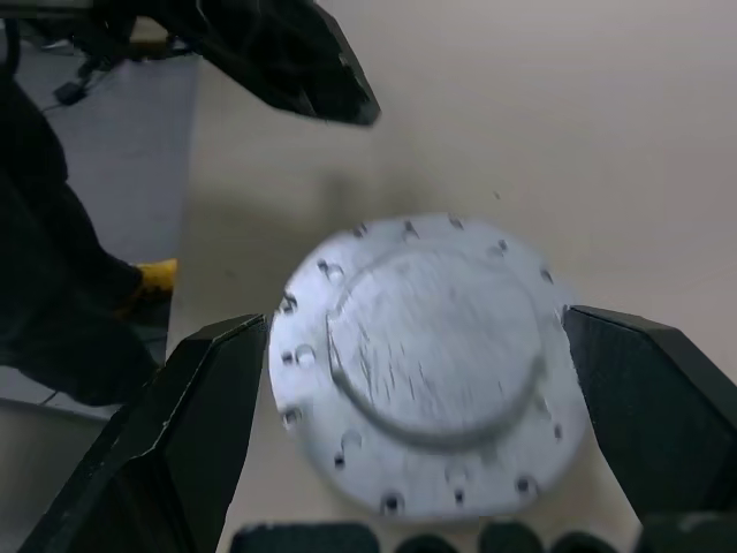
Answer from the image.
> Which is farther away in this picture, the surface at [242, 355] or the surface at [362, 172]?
the surface at [362, 172]
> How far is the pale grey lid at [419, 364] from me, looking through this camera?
4.3 inches
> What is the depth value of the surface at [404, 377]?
4.3 inches
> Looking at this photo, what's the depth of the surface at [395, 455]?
4.2 inches
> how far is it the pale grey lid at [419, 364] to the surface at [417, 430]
0.6 inches
